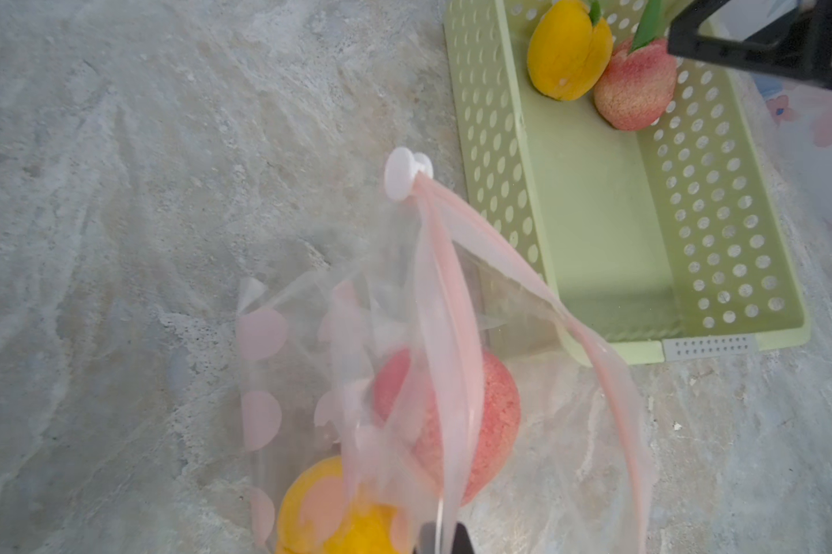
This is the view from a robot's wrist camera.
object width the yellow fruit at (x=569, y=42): 6.3 cm
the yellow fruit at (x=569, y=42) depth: 29.7 cm
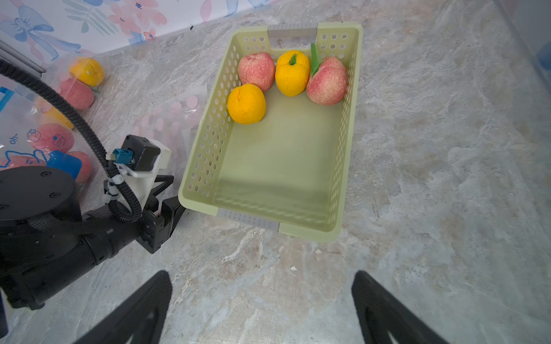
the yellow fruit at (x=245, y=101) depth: 32.5 cm
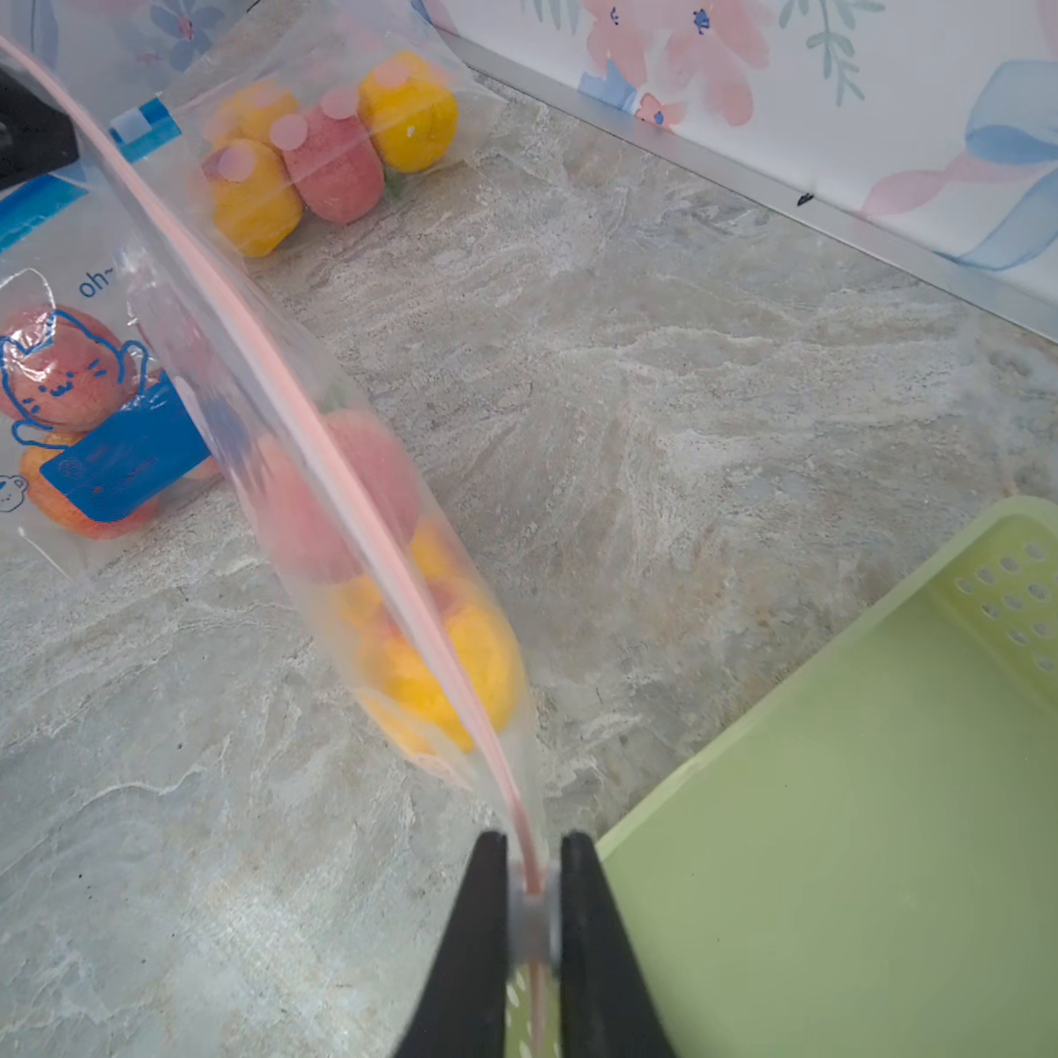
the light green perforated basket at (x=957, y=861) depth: 27.7 cm
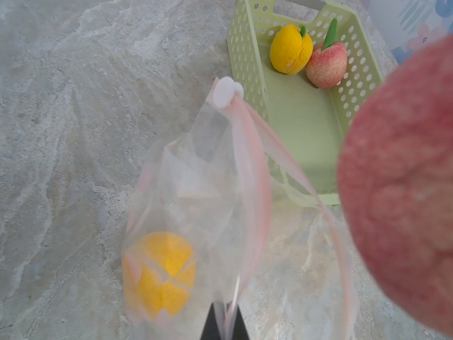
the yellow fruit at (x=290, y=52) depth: 35.3 cm
